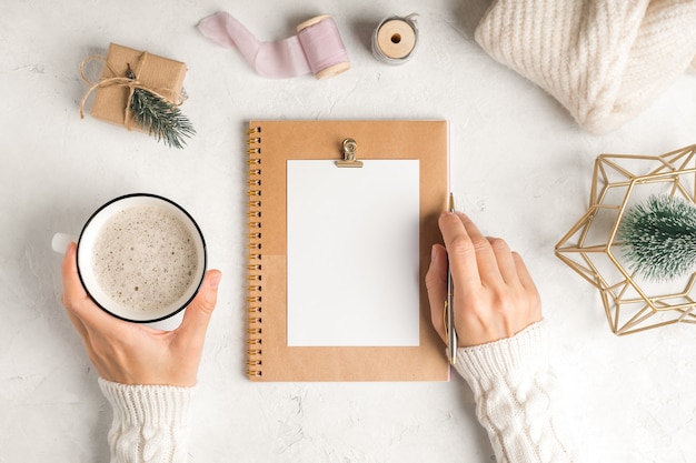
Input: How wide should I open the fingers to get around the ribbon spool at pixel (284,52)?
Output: About 4.7 centimeters.
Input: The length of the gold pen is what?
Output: About 13.1 centimeters.
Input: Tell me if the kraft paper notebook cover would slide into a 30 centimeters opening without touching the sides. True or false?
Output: True.
